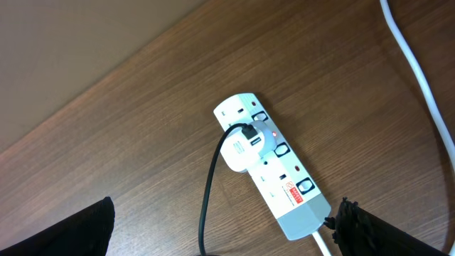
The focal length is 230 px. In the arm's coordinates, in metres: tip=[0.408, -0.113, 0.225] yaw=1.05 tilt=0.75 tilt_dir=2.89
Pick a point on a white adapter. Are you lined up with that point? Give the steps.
White adapter: pixel (242, 151)
Spot straight below the gripper: (265, 201)
Gap right in the image ≈ -0.024 m
Gap up in the image ≈ 0.060 m
Image right, in the arm's axes = (cos(yaw), sin(yaw)) = (cos(1.05), sin(1.05)) = (0.498, 0.867)
Image up, in the arm's axes = (-sin(yaw), cos(yaw)) = (-0.867, 0.498)
Move = gap right · image right + gap up · image up = -0.024 · (0.498, 0.867) + 0.060 · (-0.867, 0.498) = (-0.064, 0.009) m
New position = tip + move = (0.408, -0.113) + (-0.064, 0.009) = (0.344, -0.104) m
Distance to move = √((-0.064)² + 0.009²) = 0.065 m
Lined up (within 0.02 m)? 0.065 ≥ 0.02, so no
